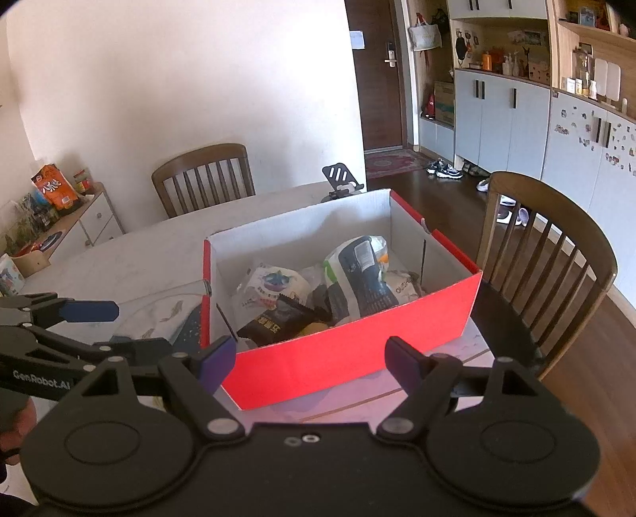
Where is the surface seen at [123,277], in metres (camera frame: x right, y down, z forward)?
(-0.404, 0.013, 0.548)

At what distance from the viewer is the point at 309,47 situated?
3.319 feet

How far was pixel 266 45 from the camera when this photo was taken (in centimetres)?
97.3

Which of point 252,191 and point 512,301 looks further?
point 252,191

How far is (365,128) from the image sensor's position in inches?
110.61

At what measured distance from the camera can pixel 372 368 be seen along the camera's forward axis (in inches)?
12.05

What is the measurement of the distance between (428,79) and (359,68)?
2.317ft

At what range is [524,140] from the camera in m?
1.46

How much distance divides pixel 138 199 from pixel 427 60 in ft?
9.29

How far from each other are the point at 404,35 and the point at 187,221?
2.88 m

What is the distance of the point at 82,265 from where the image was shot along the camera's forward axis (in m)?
0.63

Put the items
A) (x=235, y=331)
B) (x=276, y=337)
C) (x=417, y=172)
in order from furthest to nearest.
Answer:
1. (x=417, y=172)
2. (x=235, y=331)
3. (x=276, y=337)

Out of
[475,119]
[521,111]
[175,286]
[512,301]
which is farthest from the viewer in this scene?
[475,119]

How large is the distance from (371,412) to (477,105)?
239.3cm

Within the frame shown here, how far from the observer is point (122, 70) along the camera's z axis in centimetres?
85.4

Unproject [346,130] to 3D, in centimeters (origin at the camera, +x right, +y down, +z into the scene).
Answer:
(17.0, -67.1, 129.5)

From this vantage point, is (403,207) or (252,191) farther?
(252,191)

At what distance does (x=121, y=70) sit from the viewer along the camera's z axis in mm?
852

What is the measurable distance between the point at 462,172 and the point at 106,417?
2.83 metres

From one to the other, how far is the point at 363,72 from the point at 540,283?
8.945 ft

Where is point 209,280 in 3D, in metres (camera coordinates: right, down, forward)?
(-0.116, 0.010, 0.325)

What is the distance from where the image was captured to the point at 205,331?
0.853 ft

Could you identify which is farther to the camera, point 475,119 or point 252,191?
point 475,119
